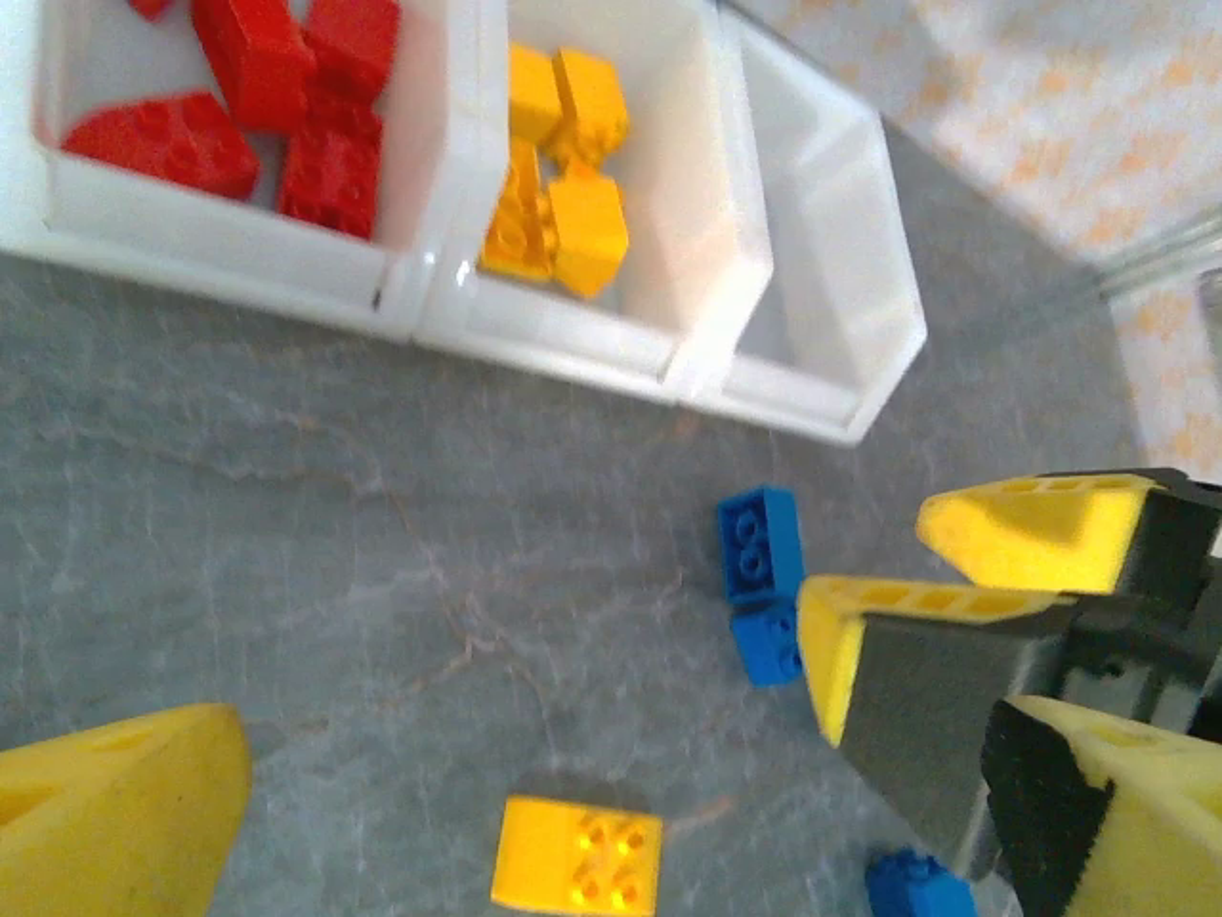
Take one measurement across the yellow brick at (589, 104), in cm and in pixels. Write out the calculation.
Physical size ~ 4.9 cm
Opposite edges: (585, 161), (594, 58)
Size in the image = sqrt((594 - 585)**2 + (161 - 58)**2) = 103 px
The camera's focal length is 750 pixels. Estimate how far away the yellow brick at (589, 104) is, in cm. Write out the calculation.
Depth = focal length * physical size / size in the image = 750 * 4.9 / 103 = 35.7 cm
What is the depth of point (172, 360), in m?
0.240
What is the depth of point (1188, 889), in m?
0.062
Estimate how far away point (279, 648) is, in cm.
23.3
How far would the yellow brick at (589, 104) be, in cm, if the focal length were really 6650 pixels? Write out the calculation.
Depth = focal length * physical size / size in the image = 6650 * 4.9 / 103 = 316.4 cm
